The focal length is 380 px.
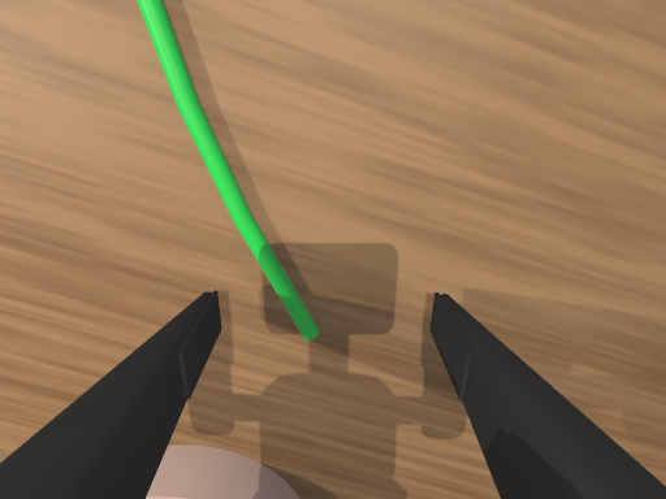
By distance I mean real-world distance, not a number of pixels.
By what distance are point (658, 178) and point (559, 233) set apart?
3.3 cm

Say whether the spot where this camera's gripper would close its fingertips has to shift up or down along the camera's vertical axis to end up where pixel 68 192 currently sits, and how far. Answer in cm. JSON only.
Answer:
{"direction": "up", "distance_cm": 4.0}

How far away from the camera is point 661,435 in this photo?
163mm

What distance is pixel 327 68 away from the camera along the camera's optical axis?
0.364ft

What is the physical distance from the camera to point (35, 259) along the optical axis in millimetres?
138

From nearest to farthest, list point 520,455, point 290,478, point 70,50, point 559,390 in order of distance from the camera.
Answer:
point 520,455 < point 70,50 < point 559,390 < point 290,478

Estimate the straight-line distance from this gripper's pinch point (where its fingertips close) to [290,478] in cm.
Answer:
10.3

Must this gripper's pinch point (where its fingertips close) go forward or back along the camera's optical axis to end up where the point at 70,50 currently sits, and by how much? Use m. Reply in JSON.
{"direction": "back", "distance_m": 0.019}

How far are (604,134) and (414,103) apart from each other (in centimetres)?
6.0

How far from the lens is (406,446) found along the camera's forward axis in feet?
0.555

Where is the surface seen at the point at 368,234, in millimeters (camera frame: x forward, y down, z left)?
(131, -5, -12)

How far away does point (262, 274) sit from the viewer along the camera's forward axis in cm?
13.8

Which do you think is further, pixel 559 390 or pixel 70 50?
pixel 559 390

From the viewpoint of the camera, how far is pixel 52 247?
13.6 centimetres

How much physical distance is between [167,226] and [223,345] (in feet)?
0.170

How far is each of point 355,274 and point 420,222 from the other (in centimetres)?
3.0

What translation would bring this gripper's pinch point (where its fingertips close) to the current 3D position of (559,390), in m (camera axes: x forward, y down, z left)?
(0.025, 0.037, -0.096)

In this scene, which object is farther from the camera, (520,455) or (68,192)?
(68,192)

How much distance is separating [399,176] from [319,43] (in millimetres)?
46

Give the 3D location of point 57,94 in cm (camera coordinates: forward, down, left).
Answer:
(11.6, -4.8, 8.5)

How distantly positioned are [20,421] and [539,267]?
0.751 ft

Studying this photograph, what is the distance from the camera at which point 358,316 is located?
5.65 inches

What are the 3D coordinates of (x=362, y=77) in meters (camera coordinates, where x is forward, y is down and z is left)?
(0.112, -0.051, -0.009)

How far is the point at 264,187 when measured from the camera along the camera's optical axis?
0.125 metres

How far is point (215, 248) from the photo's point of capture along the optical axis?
134 millimetres

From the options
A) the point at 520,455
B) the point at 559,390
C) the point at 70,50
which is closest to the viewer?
the point at 520,455
